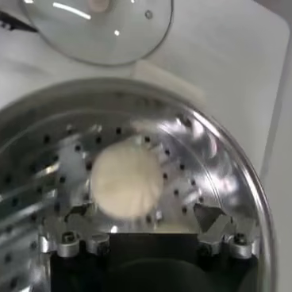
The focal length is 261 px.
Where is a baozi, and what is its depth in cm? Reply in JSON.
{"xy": [124, 182], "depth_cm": 25.2}
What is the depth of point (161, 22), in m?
0.496
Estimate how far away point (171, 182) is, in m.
0.300
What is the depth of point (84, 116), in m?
0.286
